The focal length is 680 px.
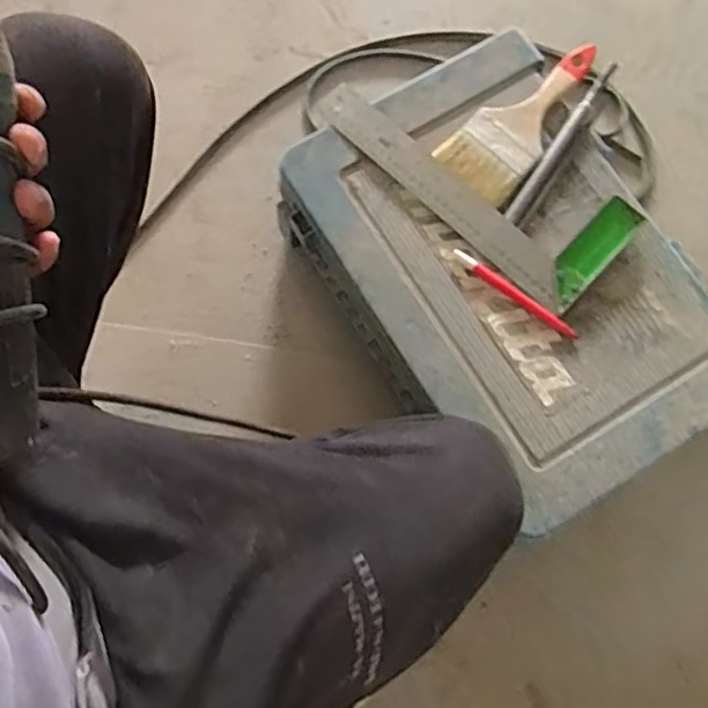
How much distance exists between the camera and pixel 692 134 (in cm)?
79.1

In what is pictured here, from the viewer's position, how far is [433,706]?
0.654m

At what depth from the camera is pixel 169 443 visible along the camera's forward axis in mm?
425

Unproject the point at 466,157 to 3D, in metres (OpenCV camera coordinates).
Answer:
(0.107, -0.185, 0.643)

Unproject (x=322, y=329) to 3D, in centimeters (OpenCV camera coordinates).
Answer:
(-3.4, -2.6, 72.2)

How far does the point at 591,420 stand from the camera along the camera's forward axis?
0.593 meters

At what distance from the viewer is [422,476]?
0.475 meters

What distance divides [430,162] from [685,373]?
29.9cm

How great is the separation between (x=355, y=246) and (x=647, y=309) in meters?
0.271

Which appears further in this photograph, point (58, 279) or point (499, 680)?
point (499, 680)

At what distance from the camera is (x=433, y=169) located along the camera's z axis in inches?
25.33

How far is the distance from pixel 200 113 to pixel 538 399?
50.0 centimetres

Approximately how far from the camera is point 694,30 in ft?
2.710

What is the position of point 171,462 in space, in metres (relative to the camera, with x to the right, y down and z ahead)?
(-0.111, 0.066, 0.414)

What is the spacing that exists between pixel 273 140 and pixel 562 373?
42.1cm

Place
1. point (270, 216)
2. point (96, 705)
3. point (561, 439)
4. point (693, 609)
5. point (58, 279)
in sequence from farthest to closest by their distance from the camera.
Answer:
point (270, 216) → point (693, 609) → point (561, 439) → point (58, 279) → point (96, 705)

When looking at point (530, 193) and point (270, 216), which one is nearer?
point (530, 193)

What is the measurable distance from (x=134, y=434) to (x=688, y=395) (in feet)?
1.513

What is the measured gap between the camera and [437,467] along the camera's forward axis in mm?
482

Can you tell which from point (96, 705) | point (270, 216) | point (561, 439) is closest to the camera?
point (96, 705)

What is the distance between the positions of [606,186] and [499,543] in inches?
14.43

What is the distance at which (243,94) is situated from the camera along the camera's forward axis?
0.790 m

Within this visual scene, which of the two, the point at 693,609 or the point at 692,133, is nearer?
the point at 693,609
